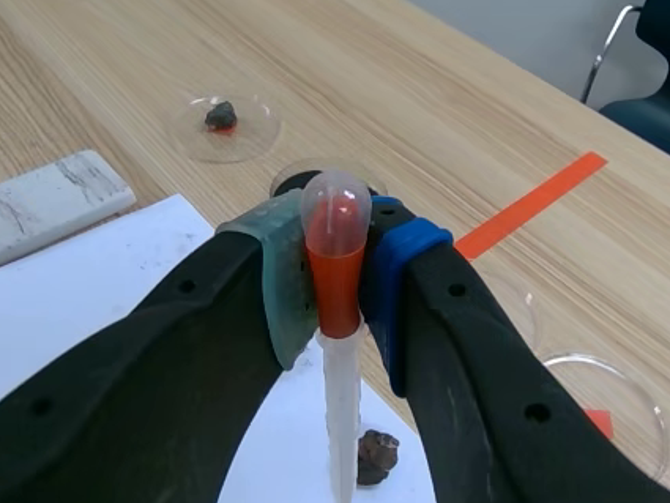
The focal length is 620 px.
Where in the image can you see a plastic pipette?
(339, 413)

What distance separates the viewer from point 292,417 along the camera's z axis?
0.35 meters

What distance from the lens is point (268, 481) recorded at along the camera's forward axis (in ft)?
1.09

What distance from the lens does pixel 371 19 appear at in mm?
677

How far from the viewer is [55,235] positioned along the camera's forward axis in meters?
0.42

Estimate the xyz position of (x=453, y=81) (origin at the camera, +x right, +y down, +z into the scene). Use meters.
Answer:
(0.119, -0.172, 0.605)

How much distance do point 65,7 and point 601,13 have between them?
36.73 inches

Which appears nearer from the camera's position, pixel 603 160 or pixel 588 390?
pixel 588 390

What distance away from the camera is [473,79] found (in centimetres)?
61.1

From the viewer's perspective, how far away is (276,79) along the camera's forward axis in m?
0.58

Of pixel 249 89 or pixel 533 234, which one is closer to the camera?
pixel 533 234

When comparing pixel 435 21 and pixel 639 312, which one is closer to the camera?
pixel 639 312

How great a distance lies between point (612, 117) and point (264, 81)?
79.2 centimetres

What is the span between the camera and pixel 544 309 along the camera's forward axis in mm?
419

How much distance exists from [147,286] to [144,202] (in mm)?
79

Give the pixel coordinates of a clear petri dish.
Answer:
(631, 387)

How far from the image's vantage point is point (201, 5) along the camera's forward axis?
663mm

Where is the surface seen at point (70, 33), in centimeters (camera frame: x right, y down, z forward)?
(-25.4, -21.0, 60.3)

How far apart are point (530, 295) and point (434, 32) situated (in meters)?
0.37
